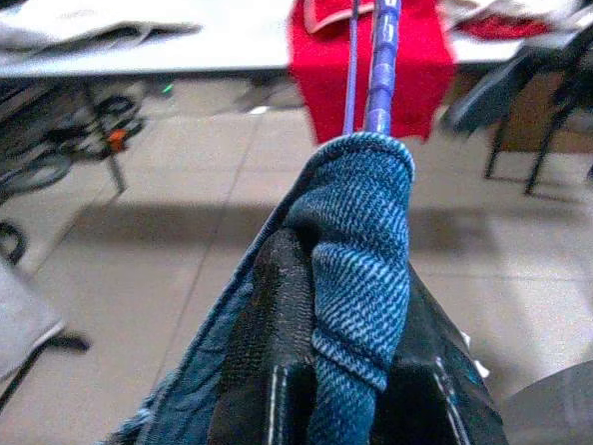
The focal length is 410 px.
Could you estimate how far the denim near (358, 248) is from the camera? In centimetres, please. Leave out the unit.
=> 6.2
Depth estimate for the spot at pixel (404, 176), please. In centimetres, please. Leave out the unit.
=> 7.2
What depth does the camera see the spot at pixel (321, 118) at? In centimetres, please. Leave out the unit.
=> 64.1
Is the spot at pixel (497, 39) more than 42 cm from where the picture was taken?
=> yes
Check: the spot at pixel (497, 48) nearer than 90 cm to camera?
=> yes
